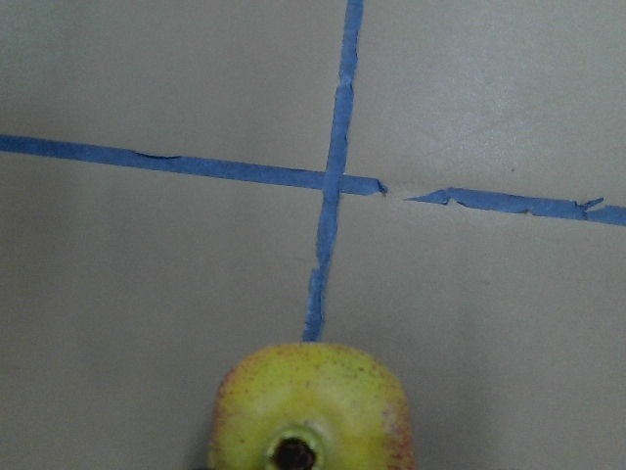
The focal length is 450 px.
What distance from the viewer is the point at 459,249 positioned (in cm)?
22.4

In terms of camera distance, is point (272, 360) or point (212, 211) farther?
point (212, 211)

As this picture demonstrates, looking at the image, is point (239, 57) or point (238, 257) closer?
point (238, 257)

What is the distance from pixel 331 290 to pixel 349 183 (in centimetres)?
5.7

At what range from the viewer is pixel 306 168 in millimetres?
238

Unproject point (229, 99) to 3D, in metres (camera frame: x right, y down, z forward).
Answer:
(-0.047, -0.074, 0.251)

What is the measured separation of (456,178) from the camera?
23.4 cm

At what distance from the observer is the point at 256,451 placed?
0.161 m

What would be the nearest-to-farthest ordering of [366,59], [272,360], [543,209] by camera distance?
[272,360] → [543,209] → [366,59]

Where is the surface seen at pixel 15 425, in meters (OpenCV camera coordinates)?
(-0.139, 0.089, 0.210)

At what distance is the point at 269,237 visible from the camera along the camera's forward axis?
0.754 feet

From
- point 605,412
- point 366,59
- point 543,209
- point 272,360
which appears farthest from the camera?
point 366,59

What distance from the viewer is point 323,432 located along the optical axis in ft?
0.530

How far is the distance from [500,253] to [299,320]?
10.4cm

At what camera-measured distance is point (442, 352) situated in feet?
0.695

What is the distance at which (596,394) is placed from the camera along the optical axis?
0.205 m

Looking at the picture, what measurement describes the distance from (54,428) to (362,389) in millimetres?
147

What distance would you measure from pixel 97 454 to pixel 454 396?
0.165 meters

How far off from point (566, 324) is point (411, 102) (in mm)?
136

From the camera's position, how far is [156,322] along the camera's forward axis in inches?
8.69

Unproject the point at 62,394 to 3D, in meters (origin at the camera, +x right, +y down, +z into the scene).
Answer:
(-0.119, 0.076, 0.213)

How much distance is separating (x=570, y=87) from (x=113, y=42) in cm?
25.9

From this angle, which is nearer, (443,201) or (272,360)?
(272,360)
